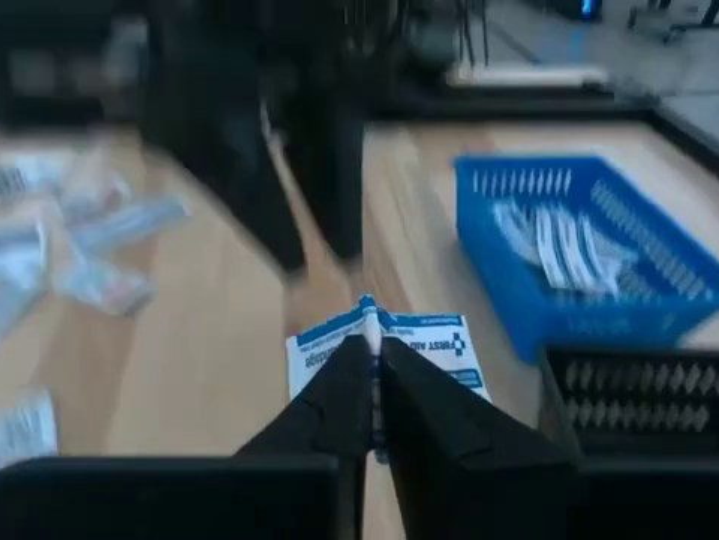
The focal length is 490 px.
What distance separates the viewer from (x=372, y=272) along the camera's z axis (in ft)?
1.077

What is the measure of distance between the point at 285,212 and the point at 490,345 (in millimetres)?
172

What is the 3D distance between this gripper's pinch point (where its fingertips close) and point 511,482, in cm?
6.4

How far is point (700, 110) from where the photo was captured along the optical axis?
8.400 ft

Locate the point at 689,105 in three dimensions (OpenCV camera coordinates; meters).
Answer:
(1.685, -0.840, 2.601)

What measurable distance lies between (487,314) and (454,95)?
31.1 centimetres

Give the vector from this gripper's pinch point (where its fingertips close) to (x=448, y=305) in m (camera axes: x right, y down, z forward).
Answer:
(0.052, 0.003, 0.199)

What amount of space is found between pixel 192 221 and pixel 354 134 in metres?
0.211

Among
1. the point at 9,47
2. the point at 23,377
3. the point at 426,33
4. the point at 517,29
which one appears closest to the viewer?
the point at 9,47

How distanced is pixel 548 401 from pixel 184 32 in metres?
0.191

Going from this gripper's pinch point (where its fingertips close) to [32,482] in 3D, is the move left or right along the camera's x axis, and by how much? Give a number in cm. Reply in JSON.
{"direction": "left", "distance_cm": 2.7}

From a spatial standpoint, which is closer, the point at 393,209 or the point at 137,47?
the point at 137,47

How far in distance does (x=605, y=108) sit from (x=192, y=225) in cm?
44.8

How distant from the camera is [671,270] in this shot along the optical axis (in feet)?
0.940

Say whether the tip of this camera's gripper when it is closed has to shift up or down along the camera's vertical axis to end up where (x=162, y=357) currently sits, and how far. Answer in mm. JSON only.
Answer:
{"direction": "down", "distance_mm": 29}

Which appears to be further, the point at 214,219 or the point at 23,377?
the point at 214,219

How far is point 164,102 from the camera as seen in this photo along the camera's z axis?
0.501 feet

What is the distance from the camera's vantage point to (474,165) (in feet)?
1.123

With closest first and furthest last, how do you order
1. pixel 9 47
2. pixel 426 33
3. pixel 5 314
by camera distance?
pixel 9 47, pixel 426 33, pixel 5 314

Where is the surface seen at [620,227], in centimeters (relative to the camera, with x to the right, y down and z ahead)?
(16.8, -2.8, 32.6)

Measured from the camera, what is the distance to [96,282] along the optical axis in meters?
0.302

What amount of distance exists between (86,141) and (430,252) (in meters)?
0.341

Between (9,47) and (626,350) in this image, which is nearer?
(9,47)

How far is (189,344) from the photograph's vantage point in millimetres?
270

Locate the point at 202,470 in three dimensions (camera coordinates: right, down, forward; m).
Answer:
(-0.011, 0.015, 0.035)

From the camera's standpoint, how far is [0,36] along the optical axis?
134mm

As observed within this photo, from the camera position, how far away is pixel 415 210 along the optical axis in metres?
0.388
